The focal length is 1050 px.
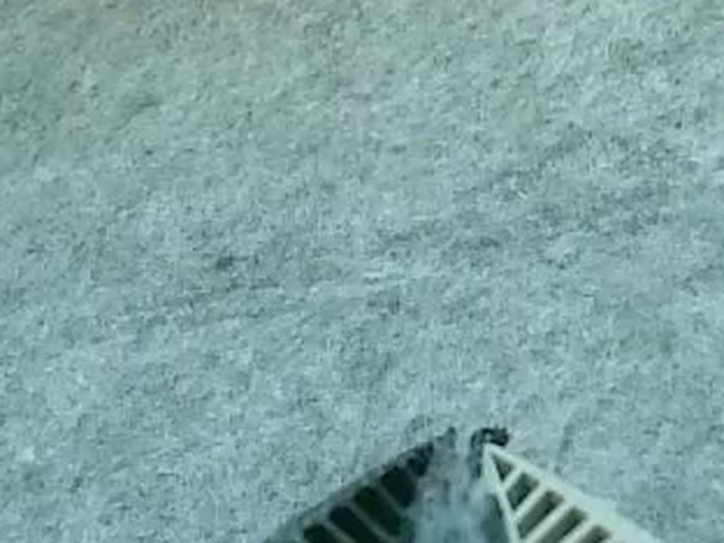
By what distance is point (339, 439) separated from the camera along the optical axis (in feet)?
0.685

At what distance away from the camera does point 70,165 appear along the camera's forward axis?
0.292 m

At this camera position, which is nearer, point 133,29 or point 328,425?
point 328,425

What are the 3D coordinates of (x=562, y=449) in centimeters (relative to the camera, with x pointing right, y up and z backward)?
(3.6, -3.2, -18.3)

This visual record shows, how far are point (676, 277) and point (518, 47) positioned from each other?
7.1cm

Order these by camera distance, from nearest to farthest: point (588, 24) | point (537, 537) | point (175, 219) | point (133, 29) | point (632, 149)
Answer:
point (537, 537) < point (632, 149) < point (588, 24) < point (175, 219) < point (133, 29)

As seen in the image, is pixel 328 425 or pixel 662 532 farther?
pixel 328 425

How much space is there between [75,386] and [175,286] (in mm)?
32

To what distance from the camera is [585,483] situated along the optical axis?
0.585 ft

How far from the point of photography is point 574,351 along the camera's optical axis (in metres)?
0.191

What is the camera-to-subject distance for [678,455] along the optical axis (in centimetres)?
17.3

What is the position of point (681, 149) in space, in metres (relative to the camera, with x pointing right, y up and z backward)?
(0.062, 0.024, -0.199)

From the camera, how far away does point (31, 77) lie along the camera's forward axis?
0.321m

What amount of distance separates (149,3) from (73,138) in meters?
0.045

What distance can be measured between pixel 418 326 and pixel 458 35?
7.4 cm

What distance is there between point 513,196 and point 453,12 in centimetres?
5.7

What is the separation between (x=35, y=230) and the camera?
28.6 cm

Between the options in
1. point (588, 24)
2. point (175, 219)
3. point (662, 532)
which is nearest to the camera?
point (662, 532)

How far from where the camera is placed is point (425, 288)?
0.705ft

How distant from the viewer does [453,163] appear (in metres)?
0.226

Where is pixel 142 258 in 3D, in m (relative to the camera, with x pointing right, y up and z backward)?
(-0.052, 0.003, -0.261)

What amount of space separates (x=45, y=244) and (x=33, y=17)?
0.090 m

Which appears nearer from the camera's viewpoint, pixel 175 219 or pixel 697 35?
pixel 697 35
